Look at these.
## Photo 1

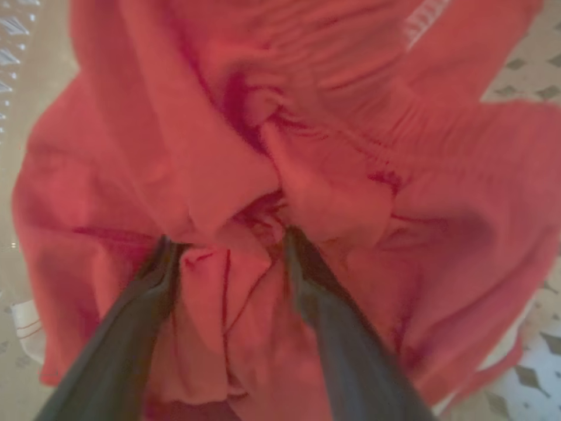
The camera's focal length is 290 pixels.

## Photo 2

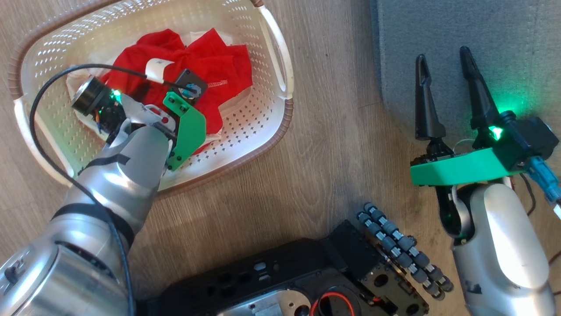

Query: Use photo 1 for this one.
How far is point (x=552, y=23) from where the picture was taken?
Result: 15 cm
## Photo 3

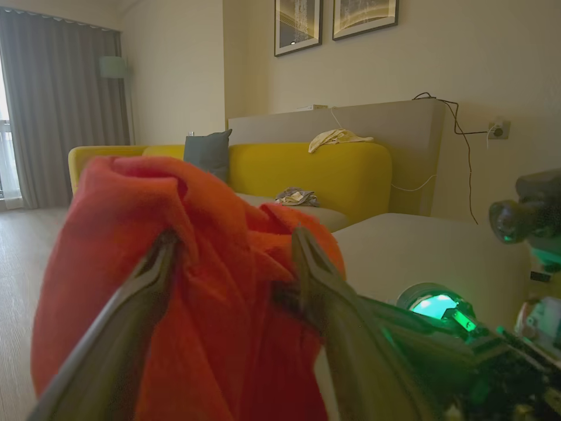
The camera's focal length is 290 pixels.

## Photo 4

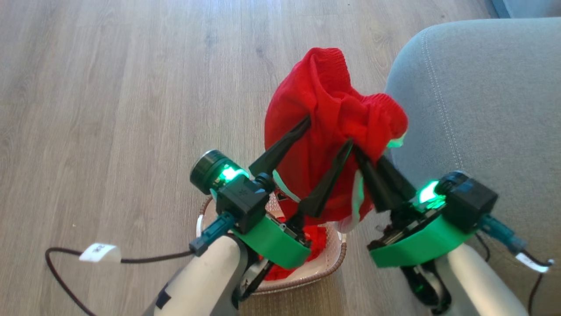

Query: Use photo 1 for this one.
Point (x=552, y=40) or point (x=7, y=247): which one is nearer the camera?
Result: point (x=7, y=247)
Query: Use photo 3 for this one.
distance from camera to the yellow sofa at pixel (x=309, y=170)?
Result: 156 cm
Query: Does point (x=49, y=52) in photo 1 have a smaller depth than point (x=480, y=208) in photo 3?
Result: yes
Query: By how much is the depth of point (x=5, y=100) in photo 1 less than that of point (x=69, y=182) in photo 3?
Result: 270 cm
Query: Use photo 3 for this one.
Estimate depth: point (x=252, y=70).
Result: 231 cm
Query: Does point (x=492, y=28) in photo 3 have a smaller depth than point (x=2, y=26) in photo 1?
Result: no
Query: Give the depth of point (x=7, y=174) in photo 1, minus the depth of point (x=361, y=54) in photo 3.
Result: -166 cm
